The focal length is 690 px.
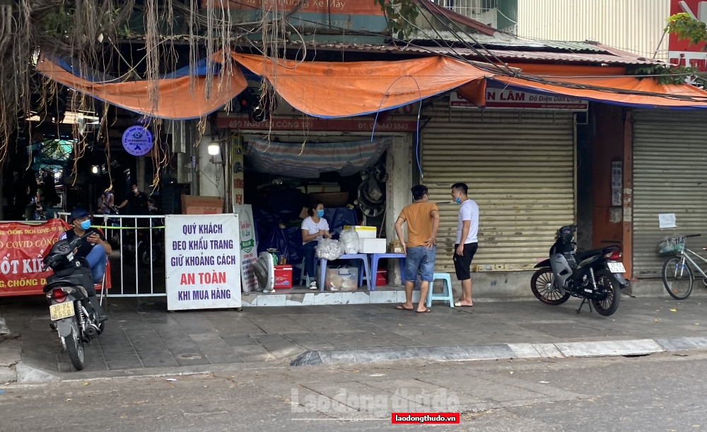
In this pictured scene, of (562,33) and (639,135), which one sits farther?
(562,33)

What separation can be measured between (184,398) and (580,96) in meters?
6.50

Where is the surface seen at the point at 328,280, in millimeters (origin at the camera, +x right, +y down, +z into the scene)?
(-400, 1026, 10969)

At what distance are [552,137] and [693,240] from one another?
3234 millimetres

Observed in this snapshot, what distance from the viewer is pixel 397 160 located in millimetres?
11477

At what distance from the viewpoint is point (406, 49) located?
9672 millimetres

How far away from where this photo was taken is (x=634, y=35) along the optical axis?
14289 millimetres

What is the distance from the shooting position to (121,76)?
8023 mm

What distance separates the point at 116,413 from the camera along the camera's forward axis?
5.32 metres

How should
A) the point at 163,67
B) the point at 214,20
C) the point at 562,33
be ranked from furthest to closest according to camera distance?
the point at 562,33 > the point at 163,67 > the point at 214,20

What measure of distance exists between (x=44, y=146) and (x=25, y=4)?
8.14 m

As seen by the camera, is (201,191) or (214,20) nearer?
(214,20)

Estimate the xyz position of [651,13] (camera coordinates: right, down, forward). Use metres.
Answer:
(6.08, -4.13, 14.03)

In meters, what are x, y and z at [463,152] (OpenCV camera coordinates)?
(1.85, -1.07, 11.55)

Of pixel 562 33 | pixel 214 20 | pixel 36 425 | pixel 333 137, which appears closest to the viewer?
pixel 36 425

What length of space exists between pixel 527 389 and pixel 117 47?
574 centimetres

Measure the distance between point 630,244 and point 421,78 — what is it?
5493mm

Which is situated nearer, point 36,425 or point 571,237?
point 36,425

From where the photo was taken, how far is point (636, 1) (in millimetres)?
14211

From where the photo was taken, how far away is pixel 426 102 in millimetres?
11211

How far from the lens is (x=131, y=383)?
21.2 ft

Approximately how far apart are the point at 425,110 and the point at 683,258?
17.1 ft

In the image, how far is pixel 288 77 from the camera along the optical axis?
8461 millimetres
